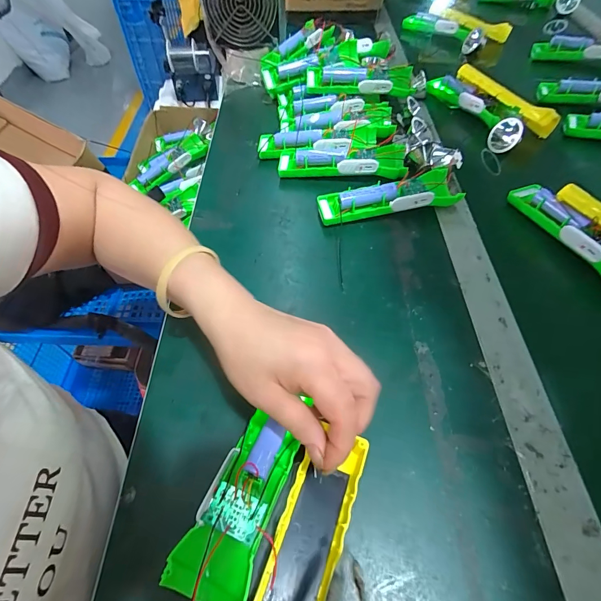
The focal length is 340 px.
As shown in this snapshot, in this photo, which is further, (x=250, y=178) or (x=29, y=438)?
(x=250, y=178)

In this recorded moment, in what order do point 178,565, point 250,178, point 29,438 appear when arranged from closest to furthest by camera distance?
point 29,438 < point 178,565 < point 250,178

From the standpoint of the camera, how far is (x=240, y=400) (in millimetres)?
292

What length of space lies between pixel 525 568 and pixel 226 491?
20.3 cm

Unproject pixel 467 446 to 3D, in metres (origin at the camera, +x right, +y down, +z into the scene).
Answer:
(0.129, 0.114, 0.273)

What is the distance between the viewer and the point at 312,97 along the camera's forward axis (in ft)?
1.777

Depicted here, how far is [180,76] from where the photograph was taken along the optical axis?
3.026 feet

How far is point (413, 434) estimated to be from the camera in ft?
0.923

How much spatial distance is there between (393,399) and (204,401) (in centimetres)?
16.3

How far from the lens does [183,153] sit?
0.650m

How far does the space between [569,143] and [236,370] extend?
63.1cm

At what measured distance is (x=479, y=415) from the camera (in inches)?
11.33

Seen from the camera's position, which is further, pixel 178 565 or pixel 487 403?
pixel 487 403

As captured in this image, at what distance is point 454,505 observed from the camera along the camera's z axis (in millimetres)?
252

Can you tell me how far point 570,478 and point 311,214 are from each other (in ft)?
1.133

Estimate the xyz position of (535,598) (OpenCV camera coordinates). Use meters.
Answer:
(0.147, 0.187, 0.222)

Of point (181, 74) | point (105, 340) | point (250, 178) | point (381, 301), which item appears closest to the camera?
point (381, 301)

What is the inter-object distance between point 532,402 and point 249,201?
368 mm

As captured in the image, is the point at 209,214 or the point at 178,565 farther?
the point at 209,214

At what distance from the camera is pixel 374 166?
0.445m

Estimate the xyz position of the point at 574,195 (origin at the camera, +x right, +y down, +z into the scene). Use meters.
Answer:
(0.296, -0.114, 0.389)

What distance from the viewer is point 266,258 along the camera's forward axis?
15.19 inches

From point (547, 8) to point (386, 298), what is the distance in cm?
102.4
